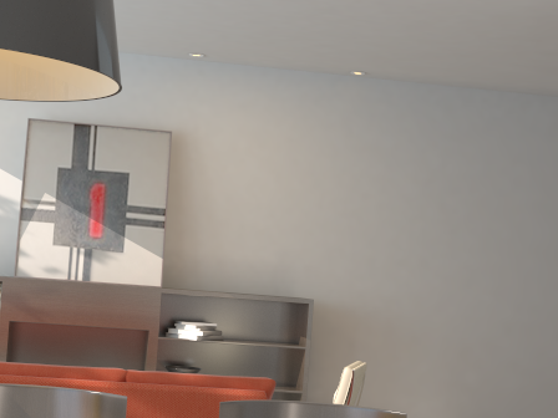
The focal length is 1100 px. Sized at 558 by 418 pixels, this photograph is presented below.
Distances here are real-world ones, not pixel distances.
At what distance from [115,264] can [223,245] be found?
1.02m

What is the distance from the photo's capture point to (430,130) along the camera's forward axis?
9940 millimetres

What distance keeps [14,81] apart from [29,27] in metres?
0.51

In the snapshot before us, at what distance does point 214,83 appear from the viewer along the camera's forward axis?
9.63 metres

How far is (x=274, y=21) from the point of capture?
8.02 meters

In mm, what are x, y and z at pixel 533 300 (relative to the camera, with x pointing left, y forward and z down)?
(-2297, 10019, 830)

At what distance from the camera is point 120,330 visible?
8723 millimetres

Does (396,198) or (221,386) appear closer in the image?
(221,386)

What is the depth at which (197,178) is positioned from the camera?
9.56 metres

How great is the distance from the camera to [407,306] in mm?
9817

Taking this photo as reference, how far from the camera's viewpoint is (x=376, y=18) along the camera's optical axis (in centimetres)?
771

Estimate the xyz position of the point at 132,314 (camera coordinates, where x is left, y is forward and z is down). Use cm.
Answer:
(117, 873, 84)

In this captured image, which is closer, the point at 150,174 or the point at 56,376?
the point at 56,376

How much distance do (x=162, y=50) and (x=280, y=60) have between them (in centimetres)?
100

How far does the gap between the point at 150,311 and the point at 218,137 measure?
5.73 feet

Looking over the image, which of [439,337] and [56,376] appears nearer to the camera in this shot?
[56,376]

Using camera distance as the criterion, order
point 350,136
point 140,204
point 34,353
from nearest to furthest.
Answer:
1. point 34,353
2. point 140,204
3. point 350,136

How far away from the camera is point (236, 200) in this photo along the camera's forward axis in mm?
9609

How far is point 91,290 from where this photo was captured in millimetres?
8694

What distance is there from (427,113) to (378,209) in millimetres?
972

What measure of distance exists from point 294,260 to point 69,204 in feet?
6.61

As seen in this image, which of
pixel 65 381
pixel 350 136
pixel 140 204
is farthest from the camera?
pixel 350 136

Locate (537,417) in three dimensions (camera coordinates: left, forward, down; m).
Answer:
(-2.33, 9.96, 1.89)
